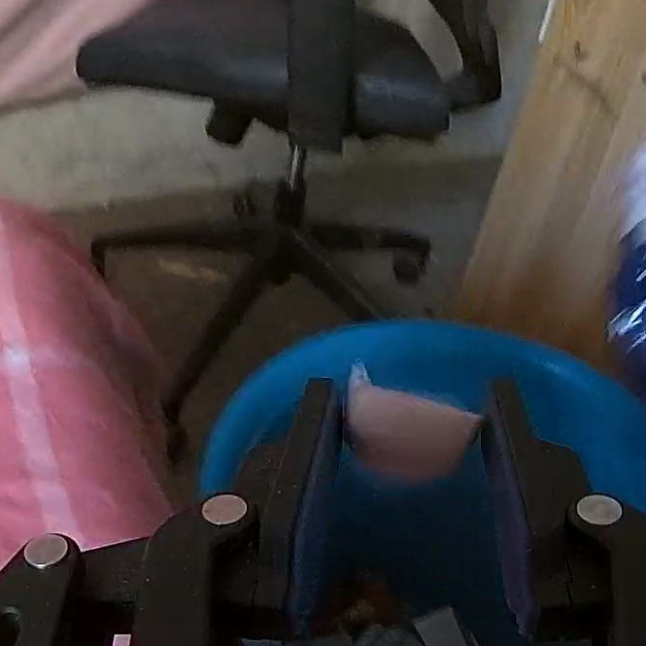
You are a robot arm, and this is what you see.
Which half of the picture would contain the part of the blue bin @ (452, 357), right or left, after a flip that keeps the left and right edges where they are?
Right

If the camera turned away from the blue bin @ (452, 357) by mistake, from which edge of the view would the blue bin @ (452, 357) leave, right or left?
Right

